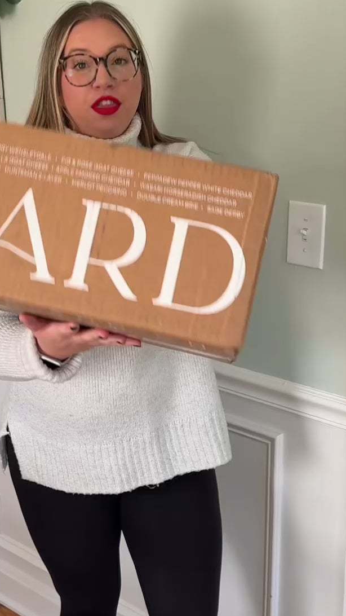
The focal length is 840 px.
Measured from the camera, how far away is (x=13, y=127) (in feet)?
2.91

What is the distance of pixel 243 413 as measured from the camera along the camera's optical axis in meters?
1.56

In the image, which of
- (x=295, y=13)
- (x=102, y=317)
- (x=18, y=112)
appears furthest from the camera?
(x=18, y=112)

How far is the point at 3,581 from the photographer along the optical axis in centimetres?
213

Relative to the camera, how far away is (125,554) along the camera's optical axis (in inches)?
70.7

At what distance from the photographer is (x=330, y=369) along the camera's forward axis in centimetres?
142

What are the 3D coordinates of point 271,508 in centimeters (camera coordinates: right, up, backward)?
(18, -37, -155)

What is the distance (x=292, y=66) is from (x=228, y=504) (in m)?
0.82

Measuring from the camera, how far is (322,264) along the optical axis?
138 cm

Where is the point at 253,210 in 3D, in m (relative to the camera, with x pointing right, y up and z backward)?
(0.08, 0.10, -0.86)

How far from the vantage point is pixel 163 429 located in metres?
1.27

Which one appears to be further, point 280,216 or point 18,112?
point 18,112

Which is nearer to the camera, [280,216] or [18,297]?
[18,297]

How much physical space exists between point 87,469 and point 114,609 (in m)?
0.34

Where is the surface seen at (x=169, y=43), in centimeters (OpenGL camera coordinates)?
(-1, 47, -149)

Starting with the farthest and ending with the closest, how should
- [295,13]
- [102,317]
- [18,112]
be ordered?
[18,112] > [295,13] > [102,317]

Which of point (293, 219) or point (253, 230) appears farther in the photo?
point (293, 219)

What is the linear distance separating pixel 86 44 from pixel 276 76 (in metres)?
0.35

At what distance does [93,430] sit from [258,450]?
1.38ft

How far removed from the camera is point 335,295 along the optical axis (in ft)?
4.54

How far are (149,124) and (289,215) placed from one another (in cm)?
29

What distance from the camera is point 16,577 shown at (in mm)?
2092

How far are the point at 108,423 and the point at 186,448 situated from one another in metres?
0.13
